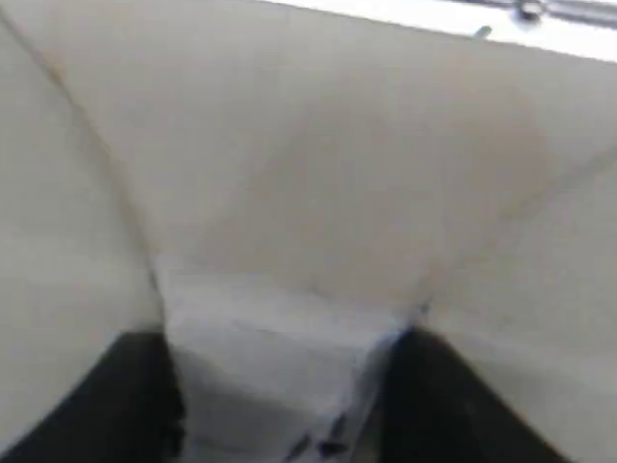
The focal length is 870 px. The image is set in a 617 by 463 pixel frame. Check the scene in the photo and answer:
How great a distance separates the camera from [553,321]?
0.12 meters

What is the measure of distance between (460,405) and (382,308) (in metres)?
0.02

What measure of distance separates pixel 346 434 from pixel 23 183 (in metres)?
0.05

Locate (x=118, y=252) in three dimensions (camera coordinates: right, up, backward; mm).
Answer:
(-26, -3, -117)

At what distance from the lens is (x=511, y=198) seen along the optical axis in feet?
0.37

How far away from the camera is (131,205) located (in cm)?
11.6

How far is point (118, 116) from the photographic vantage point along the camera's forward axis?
11.4 cm

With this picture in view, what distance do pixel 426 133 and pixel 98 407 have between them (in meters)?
0.05

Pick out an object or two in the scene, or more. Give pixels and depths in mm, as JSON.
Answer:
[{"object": "paintbrush", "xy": [312, 200], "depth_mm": 115}]

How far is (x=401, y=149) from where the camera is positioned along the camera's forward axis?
0.11m

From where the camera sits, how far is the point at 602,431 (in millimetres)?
116

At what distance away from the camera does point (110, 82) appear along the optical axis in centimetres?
11.3

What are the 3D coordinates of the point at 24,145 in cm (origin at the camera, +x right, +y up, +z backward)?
(-3.8, 1.2, -11.6)

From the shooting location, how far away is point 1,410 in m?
0.12

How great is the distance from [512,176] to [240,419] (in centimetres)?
4.7
